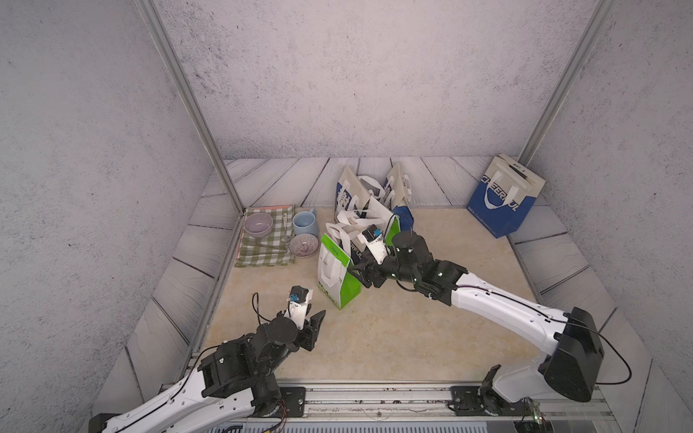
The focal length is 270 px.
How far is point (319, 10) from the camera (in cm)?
73.1
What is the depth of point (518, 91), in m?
0.892
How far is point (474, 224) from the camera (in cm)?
117.5
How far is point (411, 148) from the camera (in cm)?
105.6
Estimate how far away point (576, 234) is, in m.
0.842
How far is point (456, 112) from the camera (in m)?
0.942
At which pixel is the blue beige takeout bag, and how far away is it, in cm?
(507, 188), 99.6 cm
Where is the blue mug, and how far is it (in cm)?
(304, 221), 112.4 cm
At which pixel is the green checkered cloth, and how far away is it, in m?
(274, 248), 1.090 m
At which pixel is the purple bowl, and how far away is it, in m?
(258, 225), 1.130 m
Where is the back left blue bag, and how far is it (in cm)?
(351, 194), 102.0 cm
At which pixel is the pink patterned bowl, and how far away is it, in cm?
(305, 244), 108.5 cm
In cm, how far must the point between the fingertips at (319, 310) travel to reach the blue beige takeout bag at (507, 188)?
79.6
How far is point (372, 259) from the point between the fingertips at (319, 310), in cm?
20.0
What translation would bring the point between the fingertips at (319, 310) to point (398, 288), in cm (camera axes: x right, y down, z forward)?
20.3, -6.1, -1.7
